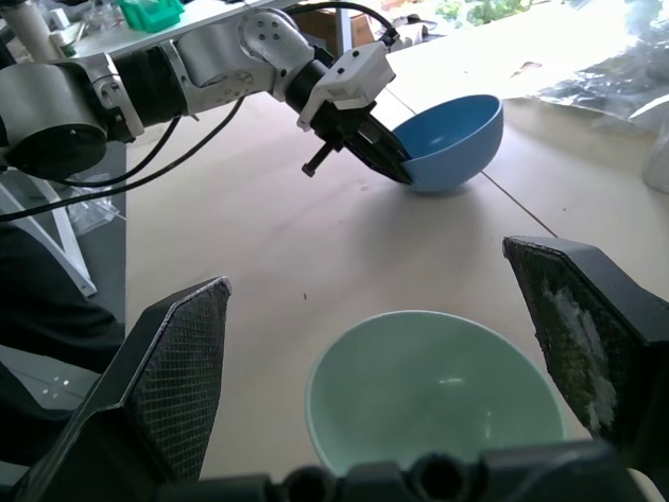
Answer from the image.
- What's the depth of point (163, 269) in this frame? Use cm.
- Somewhere near 42.8 cm.
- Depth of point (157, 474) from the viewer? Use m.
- 0.065 m.
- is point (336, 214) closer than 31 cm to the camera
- No.
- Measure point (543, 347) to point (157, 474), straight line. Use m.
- 0.076 m or so.
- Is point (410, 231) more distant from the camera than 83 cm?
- No.
